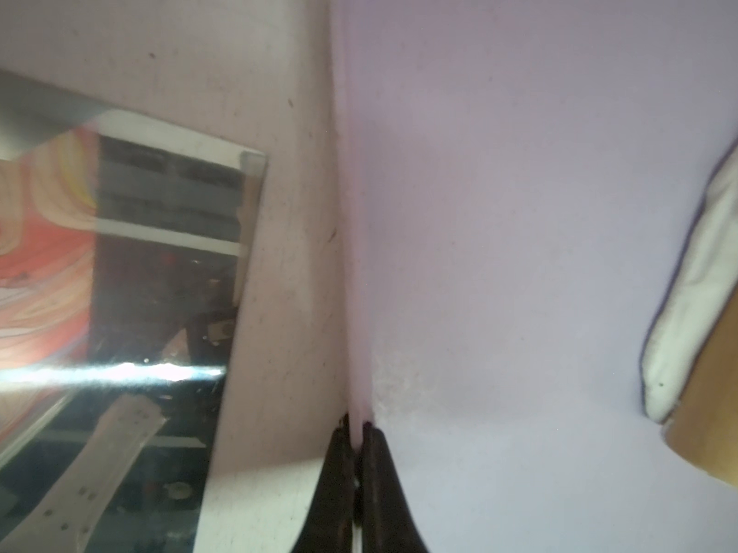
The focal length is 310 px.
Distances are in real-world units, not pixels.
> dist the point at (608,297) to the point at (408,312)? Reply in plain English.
Measured in 3D, the distance from the point at (608,297) to the point at (408,312) is 76 millimeters.
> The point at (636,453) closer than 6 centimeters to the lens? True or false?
false
